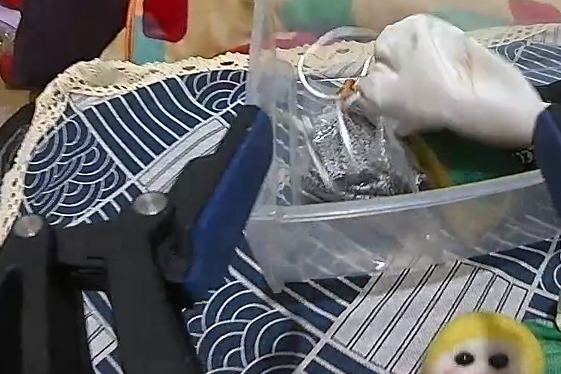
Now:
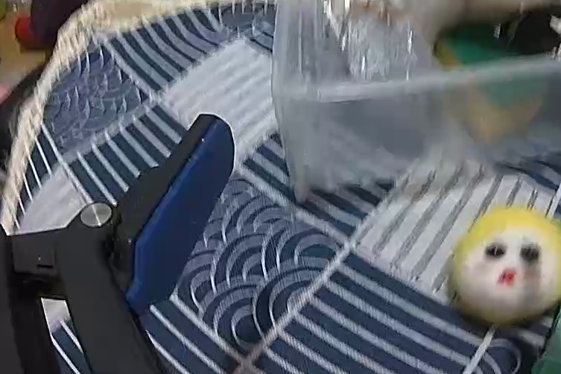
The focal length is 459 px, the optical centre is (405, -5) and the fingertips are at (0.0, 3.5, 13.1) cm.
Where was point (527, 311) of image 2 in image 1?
out of view
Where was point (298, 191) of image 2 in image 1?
[273, 284]
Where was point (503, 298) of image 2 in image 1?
out of view
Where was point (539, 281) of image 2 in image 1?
out of view
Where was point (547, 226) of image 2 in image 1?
[517, 331]
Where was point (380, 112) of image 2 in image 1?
[353, 221]
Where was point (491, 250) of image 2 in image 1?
[460, 357]
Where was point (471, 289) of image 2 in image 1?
out of view
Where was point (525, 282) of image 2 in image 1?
out of view
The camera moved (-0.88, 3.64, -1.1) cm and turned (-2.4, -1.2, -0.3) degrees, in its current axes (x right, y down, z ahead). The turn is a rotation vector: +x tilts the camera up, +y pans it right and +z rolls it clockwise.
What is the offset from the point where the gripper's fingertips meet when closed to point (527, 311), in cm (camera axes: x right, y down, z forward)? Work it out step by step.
Match in image 1: out of view, so can't triangulate
Depth ~ 13.8 cm
Right of the camera ~ 4.6 cm
Down from the camera ~ 11.9 cm
From the fingertips = (right, down, depth) - fingertips = (4.6, 11.9, 13.8) - (0.0, 3.5, 13.1) = (4.6, 8.4, 0.7) cm
If I closed now, would that point be between the fingertips? no
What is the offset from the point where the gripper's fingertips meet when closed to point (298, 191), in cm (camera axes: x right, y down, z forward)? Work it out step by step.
Match in image 1: (273, 284)
Lens distortion: too large to triangulate
Depth ~ 19.4 cm
Right of the camera ~ -4.9 cm
Down from the camera ~ 9.0 cm
From the fingertips = (right, down, depth) - fingertips = (-4.9, 9.0, 19.4) - (0.0, 3.5, 13.1) = (-4.9, 5.5, 6.3) cm
If I closed now, would that point be between the fingertips? no
